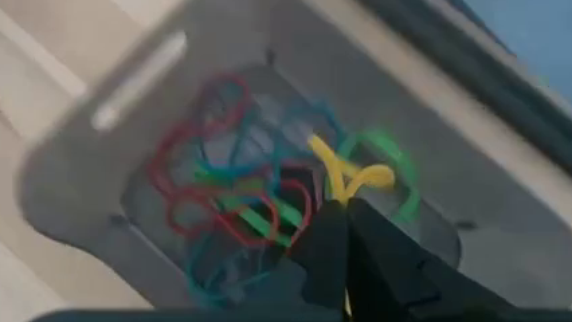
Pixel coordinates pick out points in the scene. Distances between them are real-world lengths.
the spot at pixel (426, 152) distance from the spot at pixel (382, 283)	19.4 centimeters
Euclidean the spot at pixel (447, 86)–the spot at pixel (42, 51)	23.9 centimeters
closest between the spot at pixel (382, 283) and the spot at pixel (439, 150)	the spot at pixel (382, 283)
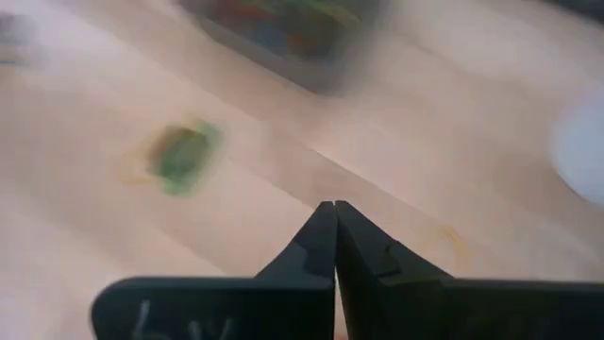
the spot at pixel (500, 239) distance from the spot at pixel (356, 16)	24.8 centimeters
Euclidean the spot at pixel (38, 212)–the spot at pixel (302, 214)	27.1 centimeters
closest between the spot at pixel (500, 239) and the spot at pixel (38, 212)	the spot at pixel (500, 239)
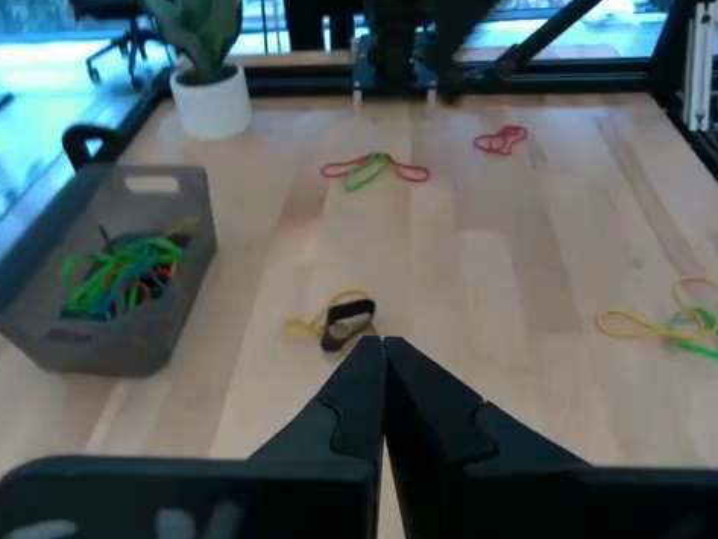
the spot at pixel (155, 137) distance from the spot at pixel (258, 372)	44.3 centimeters
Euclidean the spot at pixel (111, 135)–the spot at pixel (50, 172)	206.4 centimeters
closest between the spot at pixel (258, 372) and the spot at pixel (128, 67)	the spot at pixel (258, 372)
